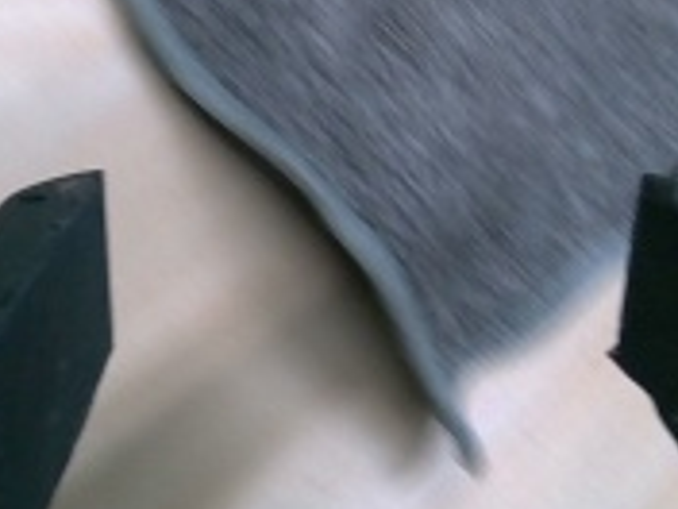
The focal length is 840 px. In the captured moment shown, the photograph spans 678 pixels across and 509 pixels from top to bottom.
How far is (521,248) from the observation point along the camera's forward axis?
17.6cm

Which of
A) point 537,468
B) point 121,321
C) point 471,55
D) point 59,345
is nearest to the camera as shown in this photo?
point 59,345

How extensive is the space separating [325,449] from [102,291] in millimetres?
61

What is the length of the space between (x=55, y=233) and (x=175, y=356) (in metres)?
0.058

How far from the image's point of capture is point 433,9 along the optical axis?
186mm

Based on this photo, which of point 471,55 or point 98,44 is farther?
point 471,55

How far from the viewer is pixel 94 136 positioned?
141mm

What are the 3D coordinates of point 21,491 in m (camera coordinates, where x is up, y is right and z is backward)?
(-0.021, -0.028, -0.074)

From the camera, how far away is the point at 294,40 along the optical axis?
0.166 meters

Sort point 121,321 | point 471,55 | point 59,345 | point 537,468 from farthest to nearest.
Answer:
point 471,55 → point 537,468 → point 121,321 → point 59,345

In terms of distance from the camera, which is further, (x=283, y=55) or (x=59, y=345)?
(x=283, y=55)

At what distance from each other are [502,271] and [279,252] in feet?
0.160

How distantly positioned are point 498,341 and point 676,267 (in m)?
0.074

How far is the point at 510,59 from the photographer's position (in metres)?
0.192

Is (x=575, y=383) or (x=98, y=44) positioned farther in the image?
(x=575, y=383)

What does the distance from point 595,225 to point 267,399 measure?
0.087 m

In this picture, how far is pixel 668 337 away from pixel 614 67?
5.05 inches

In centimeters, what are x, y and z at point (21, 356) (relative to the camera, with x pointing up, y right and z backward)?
(-0.9, -2.8, -7.2)

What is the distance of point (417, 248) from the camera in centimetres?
16.4

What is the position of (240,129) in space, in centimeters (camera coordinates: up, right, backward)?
(2.3, -1.8, -15.2)

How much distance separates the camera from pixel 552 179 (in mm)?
186

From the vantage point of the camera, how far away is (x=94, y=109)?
0.467 feet

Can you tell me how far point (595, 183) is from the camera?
7.51 inches
